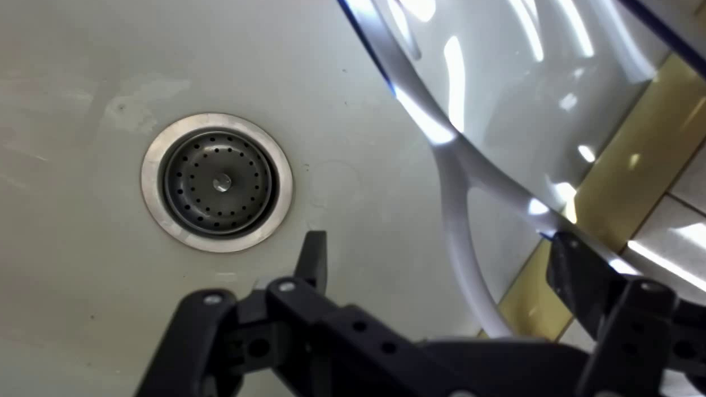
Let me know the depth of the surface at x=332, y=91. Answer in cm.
29.9 centimeters
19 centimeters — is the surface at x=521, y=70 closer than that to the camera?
no
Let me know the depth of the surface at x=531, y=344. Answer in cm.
9.5 centimeters
